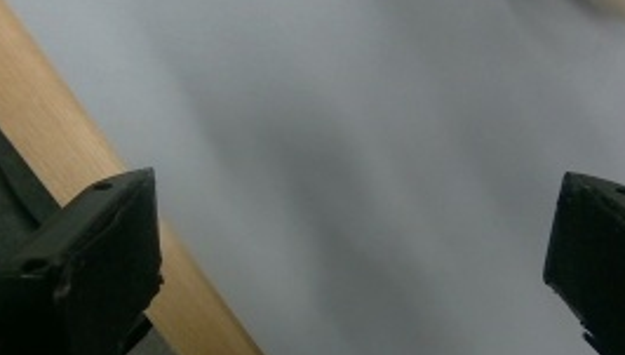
Question: what is distance between the spot at [236, 229] and the spot at [407, 262]
In cm, please. No need to be exact.
Answer: 6

Question: Let me know the depth of the spot at [337, 196]. In cm, please. No need to be exact.
Answer: 16

Question: distance from camera to the spot at [332, 203] in cm? No need to be exact.
Answer: 16

Question: If I'm looking through this camera, how far away is the spot at [226, 149] in cm? No need to be exact.
Answer: 15

Question: Depth to the spot at [214, 229], please. In cm, please. No need to be exact.
Answer: 16

